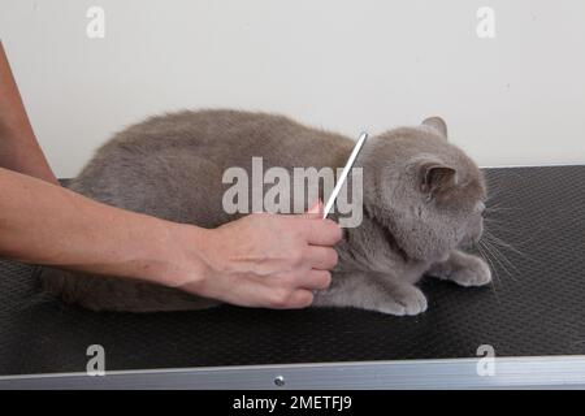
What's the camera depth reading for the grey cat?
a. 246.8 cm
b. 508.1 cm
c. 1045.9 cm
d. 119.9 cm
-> d
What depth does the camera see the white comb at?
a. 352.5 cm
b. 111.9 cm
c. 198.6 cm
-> b
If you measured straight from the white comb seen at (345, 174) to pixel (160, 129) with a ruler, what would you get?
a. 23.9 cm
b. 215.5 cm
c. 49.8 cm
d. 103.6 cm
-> a
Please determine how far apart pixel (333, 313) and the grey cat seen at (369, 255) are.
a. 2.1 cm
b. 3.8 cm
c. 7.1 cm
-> c
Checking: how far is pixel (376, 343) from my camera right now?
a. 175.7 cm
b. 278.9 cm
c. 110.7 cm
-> c
